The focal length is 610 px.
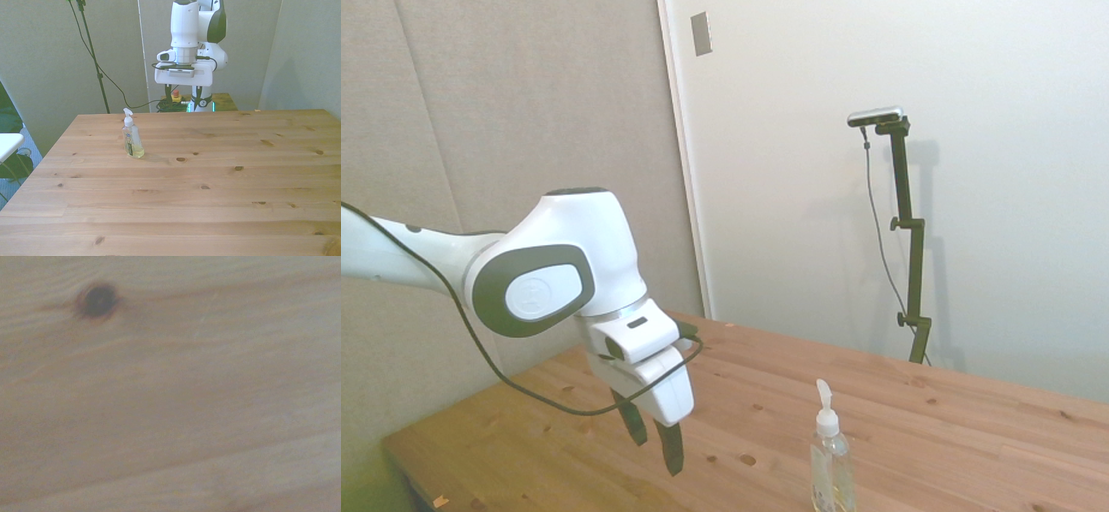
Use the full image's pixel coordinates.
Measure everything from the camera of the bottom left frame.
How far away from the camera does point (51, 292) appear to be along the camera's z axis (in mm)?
255

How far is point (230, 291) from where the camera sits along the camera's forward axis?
9.83 inches

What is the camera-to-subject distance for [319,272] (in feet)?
0.816

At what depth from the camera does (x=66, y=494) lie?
24.1 centimetres

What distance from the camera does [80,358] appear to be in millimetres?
249

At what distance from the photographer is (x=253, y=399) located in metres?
0.240

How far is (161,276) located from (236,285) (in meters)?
0.031

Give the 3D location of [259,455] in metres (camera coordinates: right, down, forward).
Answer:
(0.034, 0.028, 0.236)

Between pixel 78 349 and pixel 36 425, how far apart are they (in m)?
0.034

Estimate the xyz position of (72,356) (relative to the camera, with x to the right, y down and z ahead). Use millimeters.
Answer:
(-39, -11, 249)

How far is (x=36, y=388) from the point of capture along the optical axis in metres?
0.250

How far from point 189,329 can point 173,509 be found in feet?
0.232

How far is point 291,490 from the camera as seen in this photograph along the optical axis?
0.762 feet

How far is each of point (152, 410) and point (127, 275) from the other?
0.188ft

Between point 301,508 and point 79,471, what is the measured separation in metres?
0.085

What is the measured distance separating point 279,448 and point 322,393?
0.028 m

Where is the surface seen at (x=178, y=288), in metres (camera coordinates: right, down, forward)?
(0.003, -0.040, 0.252)

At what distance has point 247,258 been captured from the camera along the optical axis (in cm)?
25.2
